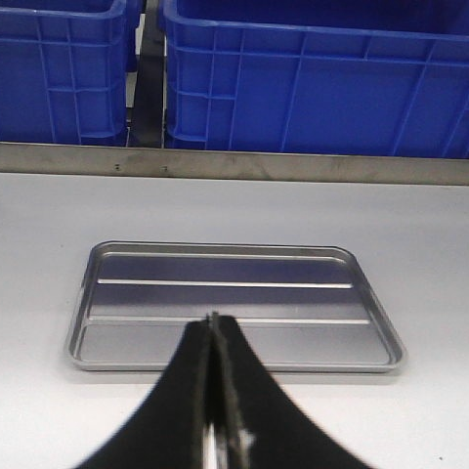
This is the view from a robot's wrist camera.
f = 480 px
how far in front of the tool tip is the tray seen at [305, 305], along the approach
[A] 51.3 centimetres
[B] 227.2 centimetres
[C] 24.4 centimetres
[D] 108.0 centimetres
C
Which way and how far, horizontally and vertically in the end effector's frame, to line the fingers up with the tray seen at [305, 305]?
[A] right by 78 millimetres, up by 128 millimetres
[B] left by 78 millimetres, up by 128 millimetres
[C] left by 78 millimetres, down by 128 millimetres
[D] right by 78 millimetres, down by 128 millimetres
D
